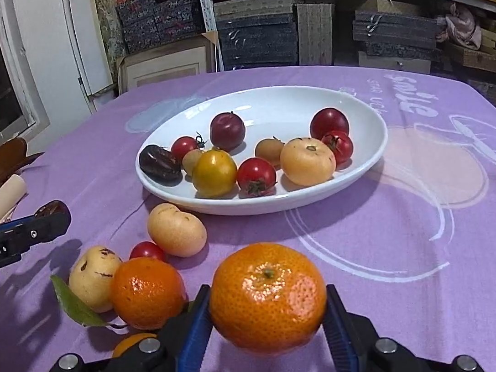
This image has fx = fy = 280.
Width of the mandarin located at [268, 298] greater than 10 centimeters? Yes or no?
no
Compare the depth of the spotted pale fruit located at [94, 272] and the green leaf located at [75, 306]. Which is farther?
the spotted pale fruit
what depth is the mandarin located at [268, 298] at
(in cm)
about 9.6 centimeters
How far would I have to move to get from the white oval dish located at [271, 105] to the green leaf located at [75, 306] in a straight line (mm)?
about 328 millimeters
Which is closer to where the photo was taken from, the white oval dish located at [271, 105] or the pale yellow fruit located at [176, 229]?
the pale yellow fruit
